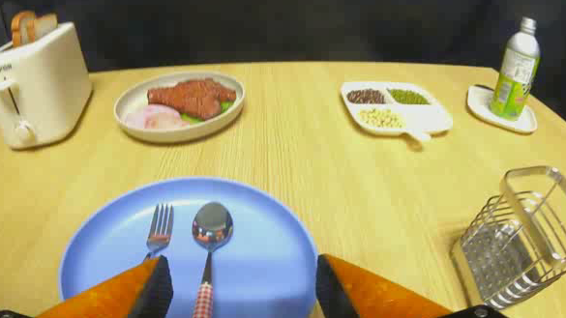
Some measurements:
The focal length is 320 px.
The distance from the camera to the bench located at (351,179) is 34.0 cm.
The fork located at (160,229) appears at a camera distance of 26.2 cm.
The spot at (274,130) is more remote from the camera than the blue plate located at (276,255) by 17.5 cm.
Between the spoon located at (207,275) and the bench located at (351,179), the distance is 19.3 cm.
From the lens, the spoon located at (207,275) is about 22.0 cm away.
